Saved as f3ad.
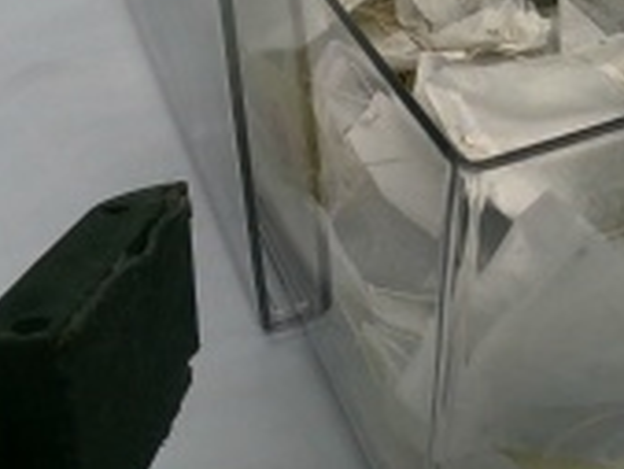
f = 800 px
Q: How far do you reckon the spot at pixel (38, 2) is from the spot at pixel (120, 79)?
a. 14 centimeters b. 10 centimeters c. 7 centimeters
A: c
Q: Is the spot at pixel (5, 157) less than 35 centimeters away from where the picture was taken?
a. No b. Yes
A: b
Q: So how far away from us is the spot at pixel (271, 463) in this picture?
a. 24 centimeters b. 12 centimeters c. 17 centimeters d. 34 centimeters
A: c
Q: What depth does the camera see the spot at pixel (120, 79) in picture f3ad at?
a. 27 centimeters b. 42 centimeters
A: a
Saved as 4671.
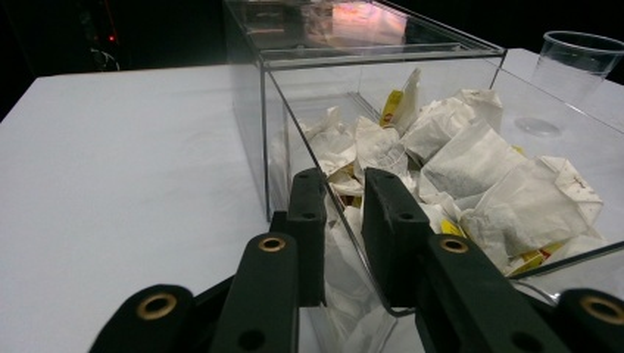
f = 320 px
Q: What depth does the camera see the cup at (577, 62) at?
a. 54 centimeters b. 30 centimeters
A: b
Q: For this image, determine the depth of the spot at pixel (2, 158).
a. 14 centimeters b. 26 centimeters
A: b
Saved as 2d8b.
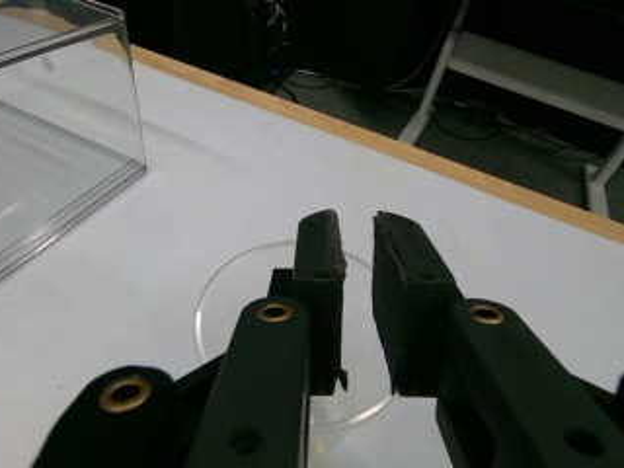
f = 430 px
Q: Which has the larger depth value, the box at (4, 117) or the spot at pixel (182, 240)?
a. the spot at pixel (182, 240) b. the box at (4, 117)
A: a
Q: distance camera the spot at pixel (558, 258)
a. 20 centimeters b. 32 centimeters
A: b
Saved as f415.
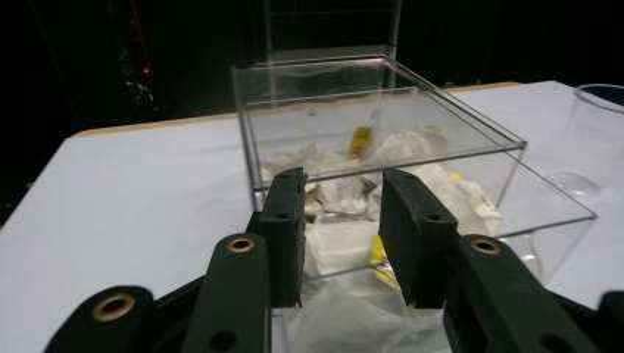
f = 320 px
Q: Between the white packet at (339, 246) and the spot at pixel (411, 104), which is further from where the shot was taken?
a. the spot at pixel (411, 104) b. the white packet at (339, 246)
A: a
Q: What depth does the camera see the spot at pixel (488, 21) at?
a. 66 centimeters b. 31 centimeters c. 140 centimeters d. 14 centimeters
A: c
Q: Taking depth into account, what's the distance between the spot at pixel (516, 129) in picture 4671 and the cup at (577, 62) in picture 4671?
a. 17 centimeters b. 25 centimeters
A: a
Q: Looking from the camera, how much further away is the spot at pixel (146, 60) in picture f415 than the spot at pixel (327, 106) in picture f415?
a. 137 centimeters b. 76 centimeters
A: a
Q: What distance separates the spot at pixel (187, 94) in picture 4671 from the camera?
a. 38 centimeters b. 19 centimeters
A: a
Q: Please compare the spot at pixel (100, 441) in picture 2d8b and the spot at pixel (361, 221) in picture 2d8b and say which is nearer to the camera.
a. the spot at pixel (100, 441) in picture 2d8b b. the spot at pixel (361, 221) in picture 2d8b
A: a
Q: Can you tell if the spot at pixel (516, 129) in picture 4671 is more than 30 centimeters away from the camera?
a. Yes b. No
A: b
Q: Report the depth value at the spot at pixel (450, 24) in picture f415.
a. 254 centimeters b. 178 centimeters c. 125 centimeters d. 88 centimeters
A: b
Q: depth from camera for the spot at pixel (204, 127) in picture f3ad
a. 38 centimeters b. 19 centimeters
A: b
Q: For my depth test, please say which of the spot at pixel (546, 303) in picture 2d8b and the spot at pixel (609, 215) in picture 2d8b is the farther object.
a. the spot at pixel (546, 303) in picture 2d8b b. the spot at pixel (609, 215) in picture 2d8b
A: b
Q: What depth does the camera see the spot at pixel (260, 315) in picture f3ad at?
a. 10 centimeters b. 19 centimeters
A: b
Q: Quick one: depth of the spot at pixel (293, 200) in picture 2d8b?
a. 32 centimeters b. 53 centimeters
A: a
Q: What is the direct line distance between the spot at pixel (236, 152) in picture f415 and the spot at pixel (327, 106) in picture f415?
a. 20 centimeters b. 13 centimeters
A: b
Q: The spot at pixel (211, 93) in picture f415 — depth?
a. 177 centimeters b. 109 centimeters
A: a
